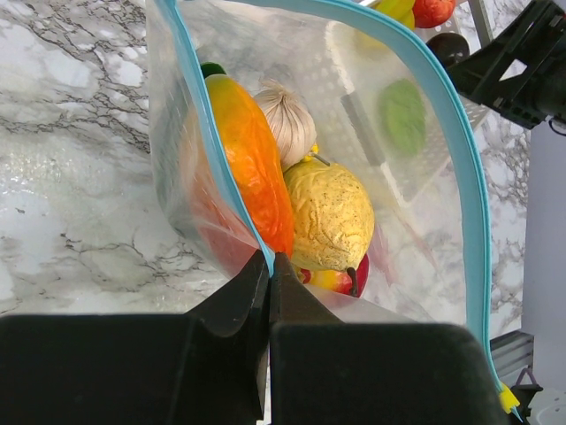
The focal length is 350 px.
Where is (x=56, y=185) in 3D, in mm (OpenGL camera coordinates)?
(-180, 25, -270)

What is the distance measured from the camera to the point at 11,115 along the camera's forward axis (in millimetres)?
252

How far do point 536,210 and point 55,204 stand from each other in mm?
884

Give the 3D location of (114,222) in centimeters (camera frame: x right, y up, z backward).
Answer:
(-14.6, -0.5, -29.5)

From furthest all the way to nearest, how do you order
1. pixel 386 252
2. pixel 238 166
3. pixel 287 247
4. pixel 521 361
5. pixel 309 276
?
pixel 521 361, pixel 386 252, pixel 309 276, pixel 287 247, pixel 238 166

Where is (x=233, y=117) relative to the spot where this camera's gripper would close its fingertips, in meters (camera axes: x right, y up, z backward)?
(-0.017, 0.063, -0.006)

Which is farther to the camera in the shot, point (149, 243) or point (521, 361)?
point (521, 361)

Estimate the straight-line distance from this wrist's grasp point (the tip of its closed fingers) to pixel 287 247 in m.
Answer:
0.024

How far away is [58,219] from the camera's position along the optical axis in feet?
0.891

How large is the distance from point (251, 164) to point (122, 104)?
202 mm

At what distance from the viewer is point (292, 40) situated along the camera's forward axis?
363 mm

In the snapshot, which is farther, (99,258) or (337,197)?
(99,258)

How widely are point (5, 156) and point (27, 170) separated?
16mm

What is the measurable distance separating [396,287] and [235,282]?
0.454m

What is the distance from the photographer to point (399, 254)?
51.0 centimetres

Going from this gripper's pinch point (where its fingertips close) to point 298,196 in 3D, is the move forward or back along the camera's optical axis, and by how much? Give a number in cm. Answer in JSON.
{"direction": "forward", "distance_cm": 5.7}

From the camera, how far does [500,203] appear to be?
0.686 m

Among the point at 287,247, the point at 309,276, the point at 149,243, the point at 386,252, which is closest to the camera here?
the point at 287,247

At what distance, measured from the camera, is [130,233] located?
302mm

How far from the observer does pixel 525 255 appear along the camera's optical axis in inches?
29.99

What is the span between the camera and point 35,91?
10.24 inches

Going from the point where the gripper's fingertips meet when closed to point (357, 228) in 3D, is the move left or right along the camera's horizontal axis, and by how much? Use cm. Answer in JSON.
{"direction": "right", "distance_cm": 5.0}

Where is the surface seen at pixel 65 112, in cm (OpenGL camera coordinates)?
(-17.4, 8.3, -27.1)

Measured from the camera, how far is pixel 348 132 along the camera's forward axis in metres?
0.369

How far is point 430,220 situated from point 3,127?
537 millimetres

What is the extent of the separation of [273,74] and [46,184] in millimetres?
242

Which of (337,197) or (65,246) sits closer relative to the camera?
(337,197)
